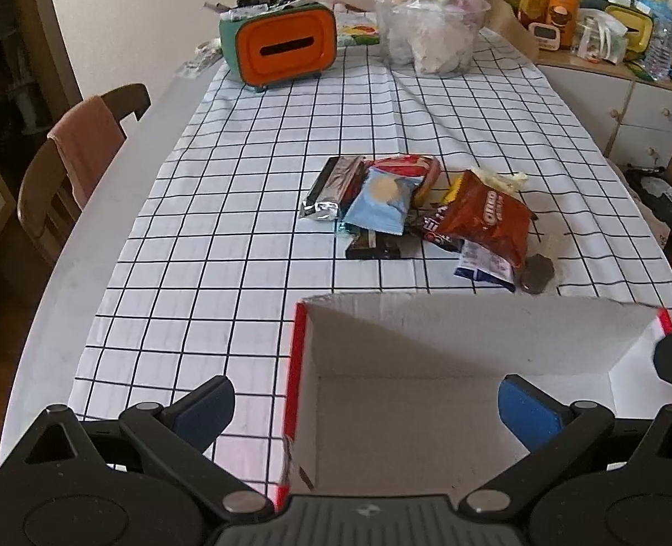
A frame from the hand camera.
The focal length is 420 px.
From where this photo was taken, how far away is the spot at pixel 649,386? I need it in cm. Around 25.1 cm.
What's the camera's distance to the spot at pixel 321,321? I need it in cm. Maybe 28.6 cm.
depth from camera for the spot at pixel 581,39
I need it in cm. It's about 73.9 cm away.
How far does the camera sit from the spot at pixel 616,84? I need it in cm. Somewhere near 76.2 cm.
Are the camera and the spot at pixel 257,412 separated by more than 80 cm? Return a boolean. false
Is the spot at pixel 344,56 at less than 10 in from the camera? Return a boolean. false
